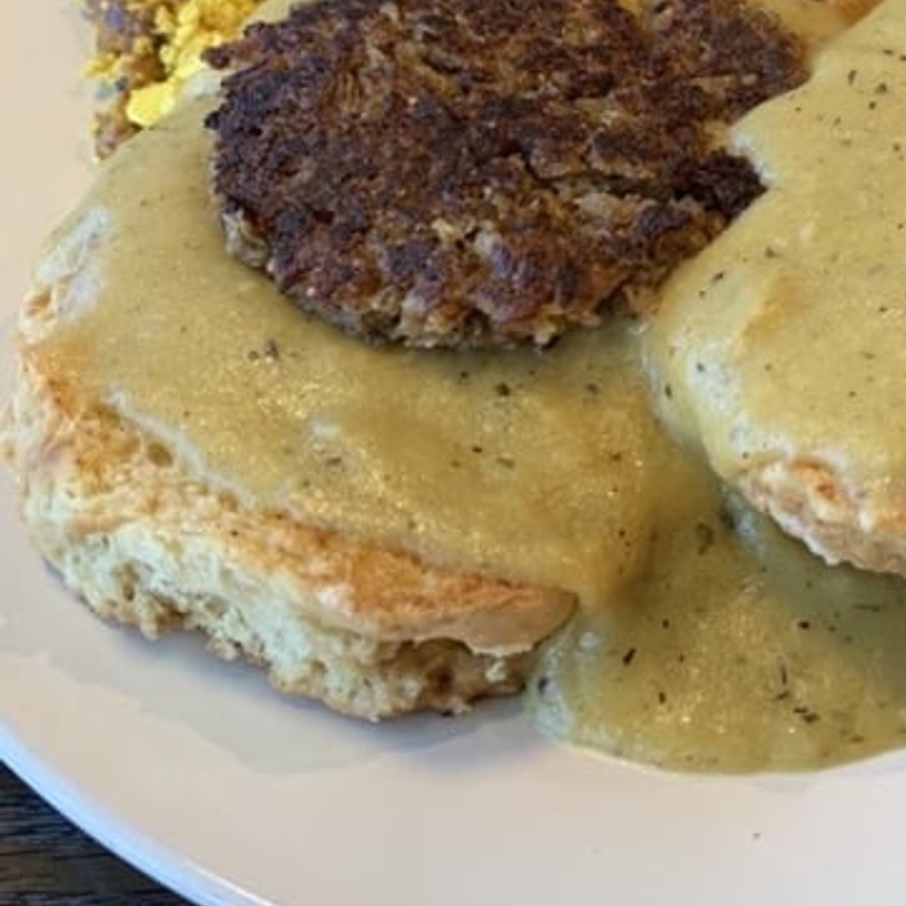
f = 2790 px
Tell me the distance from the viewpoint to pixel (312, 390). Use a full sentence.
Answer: Pixel (312, 390) sits 43.7 cm from the camera.
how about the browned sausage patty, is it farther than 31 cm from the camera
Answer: Yes
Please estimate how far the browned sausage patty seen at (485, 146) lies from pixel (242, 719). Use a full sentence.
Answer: A straight line from the browned sausage patty seen at (485, 146) to pixel (242, 719) would be 10.1 cm long.
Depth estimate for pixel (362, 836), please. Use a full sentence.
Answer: The camera depth at pixel (362, 836) is 41.0 cm.
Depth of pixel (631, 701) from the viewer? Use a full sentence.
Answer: The estimated depth of pixel (631, 701) from the camera is 42.6 cm.
